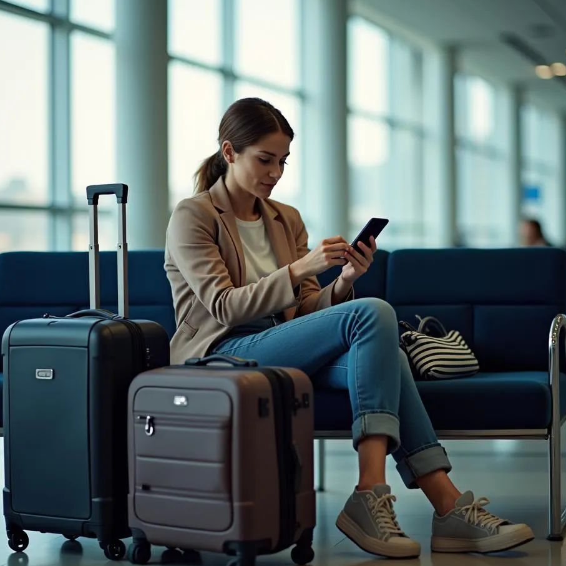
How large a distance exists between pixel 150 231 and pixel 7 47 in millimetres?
1405

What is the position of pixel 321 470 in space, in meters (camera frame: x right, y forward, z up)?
(0.13, 3.35, -0.63)

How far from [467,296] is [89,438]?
1.38 m

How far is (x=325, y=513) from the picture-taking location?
297 centimetres

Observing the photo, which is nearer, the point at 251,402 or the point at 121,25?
the point at 251,402

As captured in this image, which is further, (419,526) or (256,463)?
(419,526)

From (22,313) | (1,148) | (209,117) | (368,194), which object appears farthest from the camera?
(368,194)

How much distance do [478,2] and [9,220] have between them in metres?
6.27

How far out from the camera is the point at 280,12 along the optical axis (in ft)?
29.8

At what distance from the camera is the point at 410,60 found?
12511mm

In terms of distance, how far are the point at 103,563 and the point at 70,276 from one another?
3.87 feet

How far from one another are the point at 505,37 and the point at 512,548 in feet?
35.1

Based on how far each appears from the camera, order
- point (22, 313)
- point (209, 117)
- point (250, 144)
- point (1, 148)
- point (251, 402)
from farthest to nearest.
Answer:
1. point (209, 117)
2. point (1, 148)
3. point (22, 313)
4. point (250, 144)
5. point (251, 402)

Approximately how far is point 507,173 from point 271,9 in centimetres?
816

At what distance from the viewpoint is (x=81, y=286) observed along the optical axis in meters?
3.30

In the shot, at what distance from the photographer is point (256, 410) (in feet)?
7.16

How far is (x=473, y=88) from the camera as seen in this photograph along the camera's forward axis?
15.3 meters

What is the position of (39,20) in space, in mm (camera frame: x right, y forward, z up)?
(-1485, 6052, 1595)

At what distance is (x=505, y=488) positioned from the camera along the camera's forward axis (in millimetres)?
3306

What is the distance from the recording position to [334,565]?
2372 millimetres

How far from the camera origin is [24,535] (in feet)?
8.36

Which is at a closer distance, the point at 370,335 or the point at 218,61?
the point at 370,335

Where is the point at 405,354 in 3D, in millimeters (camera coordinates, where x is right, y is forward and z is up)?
(329, 2663, -191)
